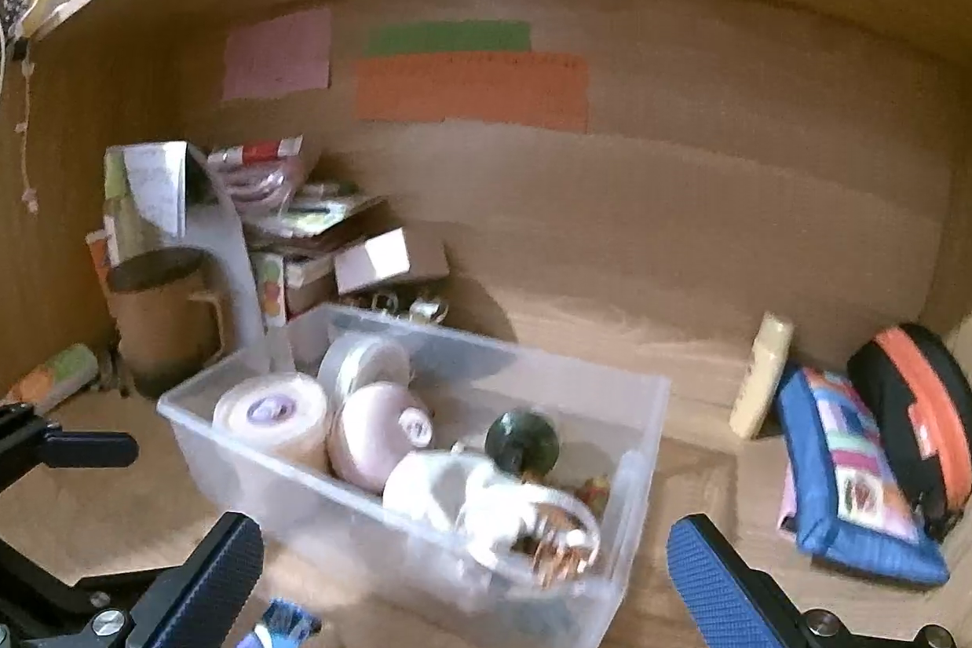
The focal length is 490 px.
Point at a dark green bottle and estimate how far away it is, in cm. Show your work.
Location: (521, 442)
Endpoints: (490, 426), (557, 460)
Apparent size = sqrt((557 - 490)^2 + (460 - 426)^2) = 75 px
Real size: about 4.1 cm
Distance = focal length * real size / apparent size = 490 * 4.1 / 75 = 26.8 cm
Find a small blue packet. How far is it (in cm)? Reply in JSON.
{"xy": [273, 643], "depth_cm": 19.4}
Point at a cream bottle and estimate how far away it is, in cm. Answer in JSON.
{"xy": [761, 376], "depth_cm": 31.7}
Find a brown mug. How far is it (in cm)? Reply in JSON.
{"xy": [164, 325], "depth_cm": 33.6}
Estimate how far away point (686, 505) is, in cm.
28.8
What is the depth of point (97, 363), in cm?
38.5
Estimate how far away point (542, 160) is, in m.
0.356
